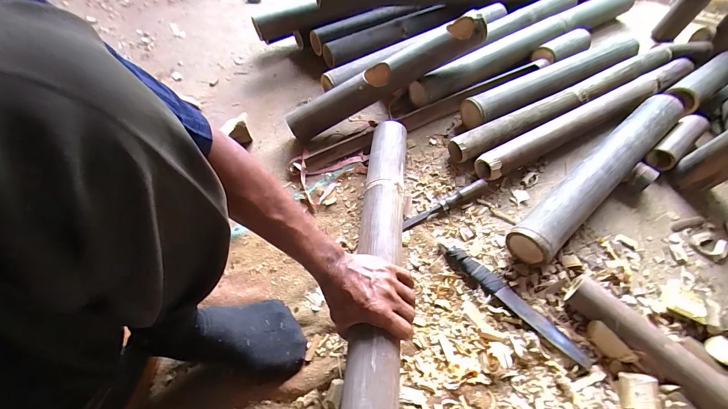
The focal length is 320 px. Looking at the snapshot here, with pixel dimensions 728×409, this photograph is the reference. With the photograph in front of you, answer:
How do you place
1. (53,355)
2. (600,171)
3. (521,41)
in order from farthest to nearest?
(521,41) > (600,171) > (53,355)

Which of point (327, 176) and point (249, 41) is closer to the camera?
point (327, 176)

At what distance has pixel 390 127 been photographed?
26.41 inches

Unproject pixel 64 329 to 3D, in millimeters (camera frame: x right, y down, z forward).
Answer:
(-218, 91, 229)

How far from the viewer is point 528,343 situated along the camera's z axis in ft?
1.568

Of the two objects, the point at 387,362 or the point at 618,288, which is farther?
the point at 618,288

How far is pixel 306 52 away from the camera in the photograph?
3.081ft

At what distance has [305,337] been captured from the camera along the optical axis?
1.689ft

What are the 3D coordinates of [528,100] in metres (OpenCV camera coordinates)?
(0.378, -0.240, 0.726)

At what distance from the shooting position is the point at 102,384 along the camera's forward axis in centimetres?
35.8

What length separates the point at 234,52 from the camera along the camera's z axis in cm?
97.0

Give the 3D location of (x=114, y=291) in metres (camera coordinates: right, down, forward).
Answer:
(-0.156, 0.055, 0.198)

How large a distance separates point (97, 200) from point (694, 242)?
841 millimetres

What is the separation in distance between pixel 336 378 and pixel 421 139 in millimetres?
525

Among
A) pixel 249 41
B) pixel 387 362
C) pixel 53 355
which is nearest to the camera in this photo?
pixel 53 355

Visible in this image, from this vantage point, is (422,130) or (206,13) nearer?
(422,130)

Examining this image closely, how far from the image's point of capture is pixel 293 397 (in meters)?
0.467

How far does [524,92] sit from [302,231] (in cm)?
63.1

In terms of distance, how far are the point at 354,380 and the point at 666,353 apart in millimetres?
430

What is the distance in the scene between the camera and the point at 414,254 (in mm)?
587

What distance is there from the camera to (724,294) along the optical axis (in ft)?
1.707

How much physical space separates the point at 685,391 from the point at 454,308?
1.010ft

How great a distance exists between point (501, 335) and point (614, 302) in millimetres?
167
